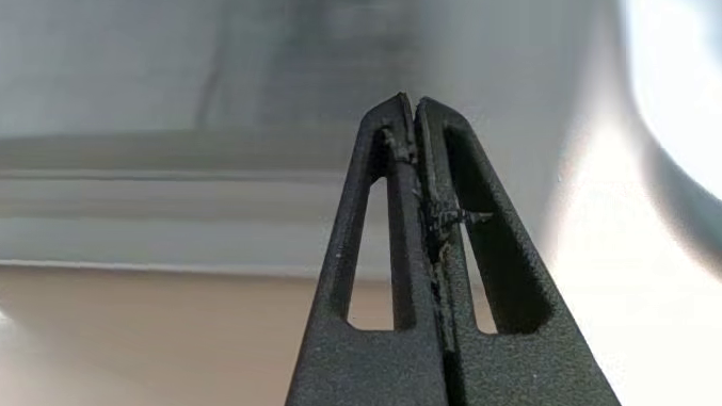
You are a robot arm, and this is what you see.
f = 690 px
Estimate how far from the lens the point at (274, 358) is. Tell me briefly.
Somewhere near 16.2 in.
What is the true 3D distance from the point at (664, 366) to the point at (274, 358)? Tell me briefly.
~8.6 in
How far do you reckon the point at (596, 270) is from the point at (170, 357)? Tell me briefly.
Just about 10.2 in.
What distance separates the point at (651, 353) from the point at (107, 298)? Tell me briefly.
12.8 in or so.
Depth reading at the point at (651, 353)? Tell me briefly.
Maybe 15.4 in.
